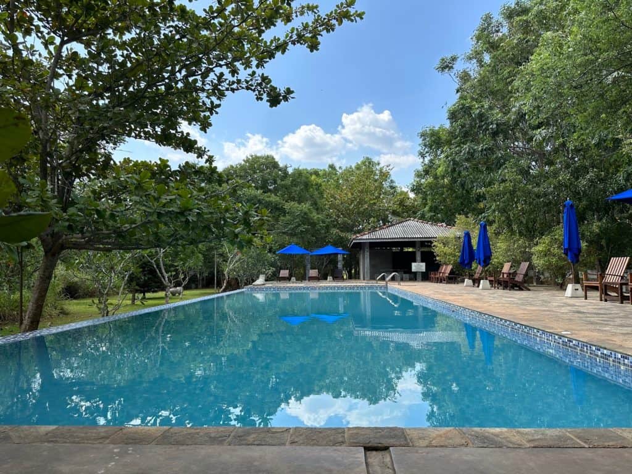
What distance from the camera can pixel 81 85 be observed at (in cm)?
545

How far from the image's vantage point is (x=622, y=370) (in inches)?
168

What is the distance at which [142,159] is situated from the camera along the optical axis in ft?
24.4

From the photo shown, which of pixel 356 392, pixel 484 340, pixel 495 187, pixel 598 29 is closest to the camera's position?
pixel 356 392

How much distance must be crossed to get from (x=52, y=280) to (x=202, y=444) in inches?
409

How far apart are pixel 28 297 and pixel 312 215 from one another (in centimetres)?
1757

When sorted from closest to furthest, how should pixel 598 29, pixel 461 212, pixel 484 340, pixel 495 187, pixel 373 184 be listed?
pixel 484 340, pixel 598 29, pixel 495 187, pixel 461 212, pixel 373 184

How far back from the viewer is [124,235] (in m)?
5.52

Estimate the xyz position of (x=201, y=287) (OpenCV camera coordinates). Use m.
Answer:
(-6.71, 2.95, 24.16)

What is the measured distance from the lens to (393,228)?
80.8ft

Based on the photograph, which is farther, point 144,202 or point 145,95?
point 145,95

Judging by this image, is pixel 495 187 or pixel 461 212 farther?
pixel 461 212

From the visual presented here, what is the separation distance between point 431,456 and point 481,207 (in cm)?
1972

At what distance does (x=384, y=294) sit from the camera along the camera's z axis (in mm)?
16656

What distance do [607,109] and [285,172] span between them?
22.8 m

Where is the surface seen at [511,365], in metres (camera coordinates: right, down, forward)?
(2.56, 1.67, 5.38)

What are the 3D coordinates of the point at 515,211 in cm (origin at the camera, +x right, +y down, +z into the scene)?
(733, -94, 1513)

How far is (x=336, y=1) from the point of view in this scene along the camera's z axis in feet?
18.3

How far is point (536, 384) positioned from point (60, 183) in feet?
22.8

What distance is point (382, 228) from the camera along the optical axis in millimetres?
24672

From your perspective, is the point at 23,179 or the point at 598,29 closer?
the point at 23,179

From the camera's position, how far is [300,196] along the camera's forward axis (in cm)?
3023

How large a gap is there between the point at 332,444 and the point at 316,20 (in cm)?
529
